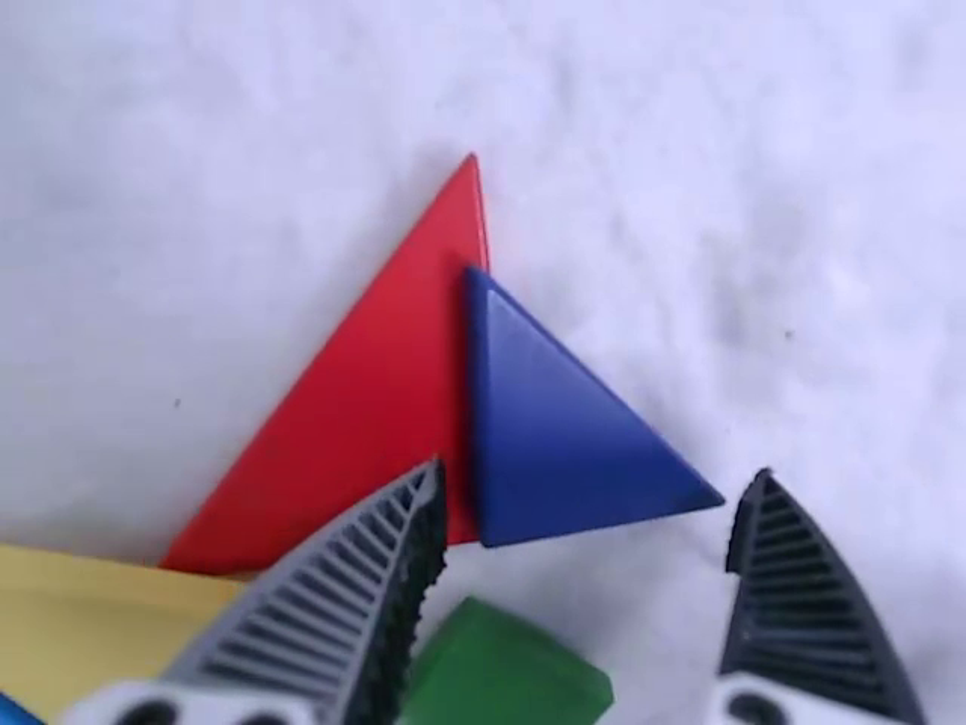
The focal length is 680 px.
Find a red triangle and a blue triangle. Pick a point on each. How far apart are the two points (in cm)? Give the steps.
Red triangle: at (361, 408), depth ≈ 11.7 cm
Blue triangle: at (559, 432), depth ≈ 11.6 cm
Offset in the image plane ≈ 3.4 cm
Depth offset = 11.7 − 11.6 = 0.1 cm
Straight-line distance = √(offset in the image plane² + depth offset²) = √(3.4² + 0.1²) = 3.4 cm
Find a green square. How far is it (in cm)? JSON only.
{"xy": [507, 680], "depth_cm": 13.2}
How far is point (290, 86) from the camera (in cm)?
10.3
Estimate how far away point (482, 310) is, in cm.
10.9
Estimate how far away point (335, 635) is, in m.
0.09
